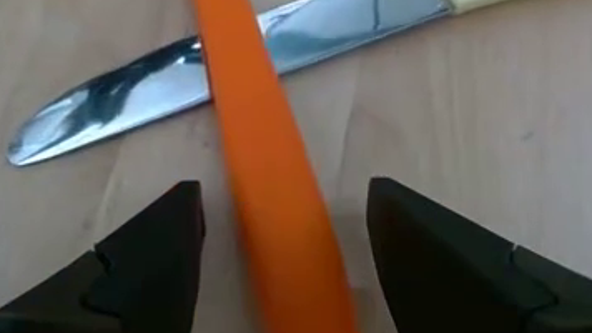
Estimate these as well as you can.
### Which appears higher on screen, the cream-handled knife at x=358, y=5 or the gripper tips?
The cream-handled knife at x=358, y=5.

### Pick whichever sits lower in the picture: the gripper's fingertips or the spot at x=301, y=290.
The spot at x=301, y=290.

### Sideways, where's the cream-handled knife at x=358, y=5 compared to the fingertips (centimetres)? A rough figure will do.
Right: 2 centimetres.

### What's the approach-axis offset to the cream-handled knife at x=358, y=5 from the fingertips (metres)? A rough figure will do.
0.02 metres.

